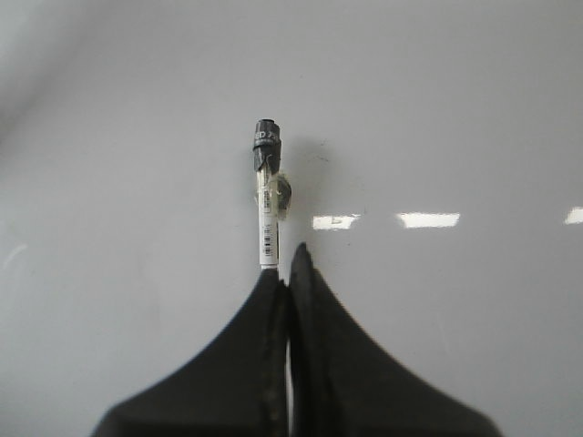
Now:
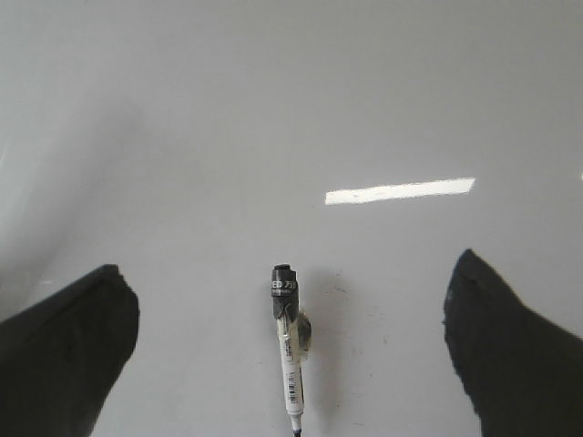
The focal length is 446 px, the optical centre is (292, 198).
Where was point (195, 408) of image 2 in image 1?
[164, 266]
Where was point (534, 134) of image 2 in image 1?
[521, 24]
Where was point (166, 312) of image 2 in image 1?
[143, 169]
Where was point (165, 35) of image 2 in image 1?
out of view
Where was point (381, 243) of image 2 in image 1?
[367, 116]
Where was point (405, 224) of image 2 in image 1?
[393, 100]
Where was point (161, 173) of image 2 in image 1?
[152, 34]
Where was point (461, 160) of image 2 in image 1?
[450, 43]
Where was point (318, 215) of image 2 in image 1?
[306, 85]
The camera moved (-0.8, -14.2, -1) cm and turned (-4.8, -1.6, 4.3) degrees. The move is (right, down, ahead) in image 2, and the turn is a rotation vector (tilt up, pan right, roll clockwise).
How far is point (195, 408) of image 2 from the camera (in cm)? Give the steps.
In image 1: (164, 266)
Lens distortion: small
Without the rotation = (164, 266) rotated by (4.8, 1.6, -4.3) degrees = (183, 237)
Disparity in y = 237 - 408 = -171 px
Pixels from centre = 237 - 198 = 39 px
Depth = (focal length × move down - pixels from centre × move ahead) / disparity = (446 × (-14.2) - 39 × (-1)) / (-171) = (-6333.2 - (-39)) / (-171) = -6294.2 / (-171) = 36.8 cm
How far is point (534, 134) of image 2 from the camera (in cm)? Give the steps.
In image 1: (521, 24)
Lens distortion: small
Without the rotation = (521, 24) rotated by (4.8, 1.6, -4.3) degrees = (530, -42)
Disparity in y = -42 - 134 = -176 px
Pixels from centre = -42 - 198 = -240 px
Depth = (focal length × move down - pixels from centre × move ahead) / disparity = (446 × (-14.2) - (-240) × (-1)) / (-176) = (-6333.2 - 240) / (-176) = -6573.2 / (-176) = 37.3 cm
